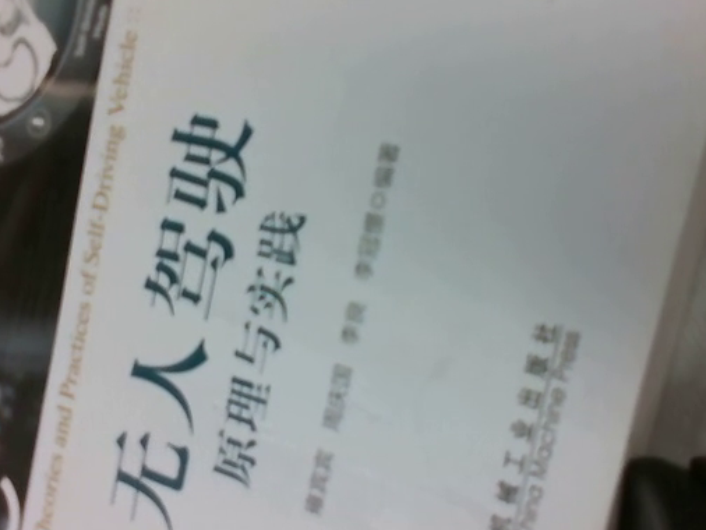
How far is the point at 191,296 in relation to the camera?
0.144m

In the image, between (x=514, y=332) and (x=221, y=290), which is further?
(x=221, y=290)

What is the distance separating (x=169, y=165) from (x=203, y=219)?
0.012 m

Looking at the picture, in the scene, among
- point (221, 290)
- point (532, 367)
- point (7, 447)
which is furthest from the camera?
point (7, 447)

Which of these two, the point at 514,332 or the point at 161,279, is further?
the point at 161,279

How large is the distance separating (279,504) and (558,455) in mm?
46

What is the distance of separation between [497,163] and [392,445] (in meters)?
0.044

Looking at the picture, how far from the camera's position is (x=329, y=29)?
0.433ft

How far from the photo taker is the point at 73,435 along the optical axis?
155 millimetres

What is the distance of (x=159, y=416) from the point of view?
146 millimetres

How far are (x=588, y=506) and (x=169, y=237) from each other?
0.263ft

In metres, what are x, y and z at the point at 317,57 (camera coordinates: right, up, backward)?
(-0.006, 0.032, -0.133)

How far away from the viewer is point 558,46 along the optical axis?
0.384 ft

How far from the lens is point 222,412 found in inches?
5.52

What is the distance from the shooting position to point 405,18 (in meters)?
0.126

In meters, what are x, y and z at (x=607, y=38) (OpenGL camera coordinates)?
(0.034, 0.030, -0.115)

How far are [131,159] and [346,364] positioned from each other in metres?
0.055

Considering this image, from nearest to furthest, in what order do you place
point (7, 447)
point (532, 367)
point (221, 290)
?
1. point (532, 367)
2. point (221, 290)
3. point (7, 447)

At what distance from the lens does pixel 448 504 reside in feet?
0.404

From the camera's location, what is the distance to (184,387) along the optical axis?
0.472 feet

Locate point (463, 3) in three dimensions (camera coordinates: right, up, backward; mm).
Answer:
(16, 37, -123)

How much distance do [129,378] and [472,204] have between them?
7.0 cm

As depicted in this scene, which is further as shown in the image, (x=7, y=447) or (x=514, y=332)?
(x=7, y=447)
